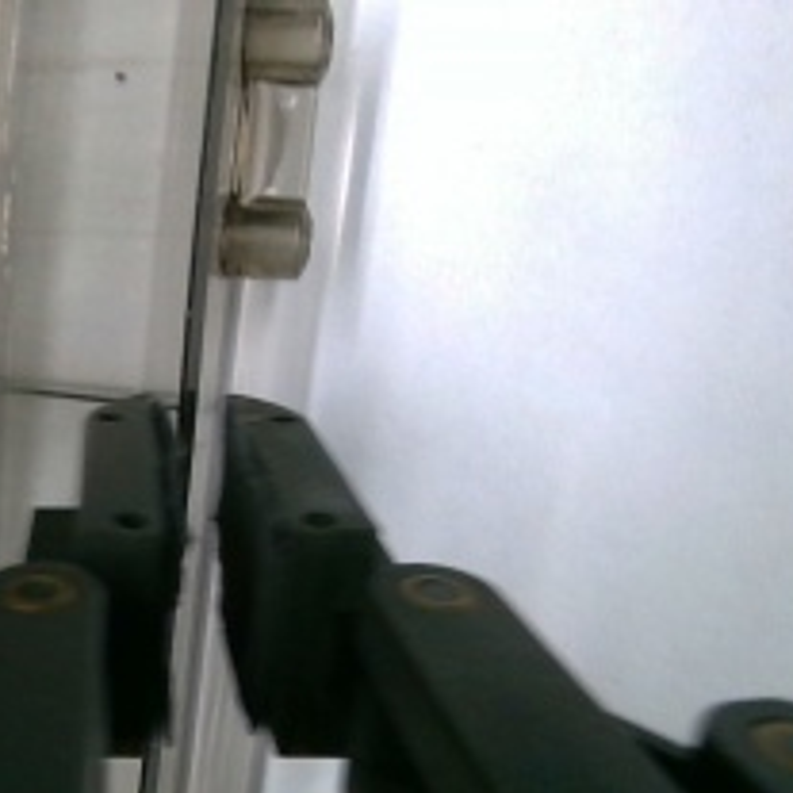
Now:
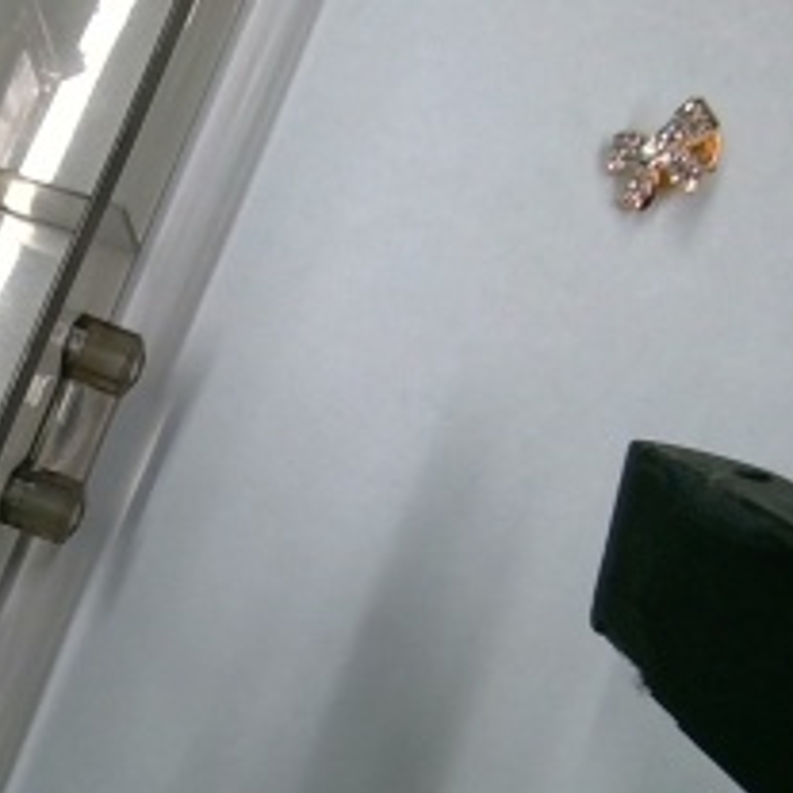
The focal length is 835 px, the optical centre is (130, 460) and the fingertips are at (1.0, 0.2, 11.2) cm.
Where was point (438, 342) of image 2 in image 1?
out of view
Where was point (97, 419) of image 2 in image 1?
[302, 119]
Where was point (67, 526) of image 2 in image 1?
[300, 255]
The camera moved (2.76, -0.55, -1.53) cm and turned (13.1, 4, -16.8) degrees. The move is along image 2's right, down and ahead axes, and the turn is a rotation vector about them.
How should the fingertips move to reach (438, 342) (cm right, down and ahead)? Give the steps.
Match in image 1: out of view, so can't triangulate
Depth ≈ 13.9 cm
Right of the camera = (x - centre x) · depth / focal length = (438 - 130) · 13.9 / 835 = 5.1 cm
Down from the camera = (y - centre y) · depth / focal length = (342 - 460) · 13.9 / 835 = -2.0 cm
Offset = (right, down, depth) - fingertips = (5.1, -2.0, 13.9) - (1.0, 0.2, 11.2) = (4.1, -2.2, 2.7) cm
Would the fingertips close on that exact spot? no
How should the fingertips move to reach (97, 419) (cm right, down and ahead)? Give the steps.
Match in image 1: (302, 119)
Lens distortion: small
Without the rotation = (302, 119) rotated by (-13.1, -4, 16.8) degrees = (293, 377)
Shift in x = 293 - 97 = 196 px
Pixels from centre = 293 - 130 = 163 px
Depth = (focal length · move right - pixels from centre · move ahead) / shift = (835 · 2.76 - 163 · (-1.53)) / 196 = (2304.6 - (-249.39)) / 196 = 2553.99 / 196 = 13.0 cm
Right of the camera = (x - centre x) · depth / focal length = (97 - 130) · 13.0 / 835 = -0.5 cm
Down from the camera = (y - centre y) · depth / focal length = (419 - 460) · 13.0 / 835 = -0.6 cm
Offset = (right, down, depth) - fingertips = (-0.5, -0.6, 13.0) - (1.0, 0.2, 11.2) = (-1.5, -0.8, 1.8) cm
Would the fingertips close on that exact spot? no
